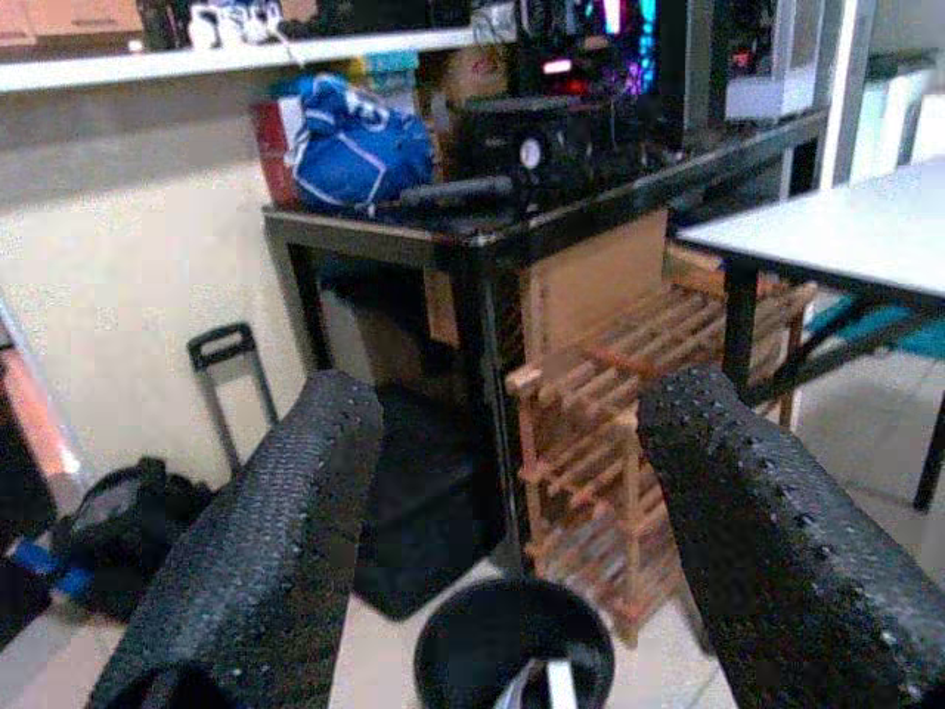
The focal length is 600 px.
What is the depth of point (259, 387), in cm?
133.0
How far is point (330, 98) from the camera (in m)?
1.082
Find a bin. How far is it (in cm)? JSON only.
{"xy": [511, 652], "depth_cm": 85.7}
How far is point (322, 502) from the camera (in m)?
0.072
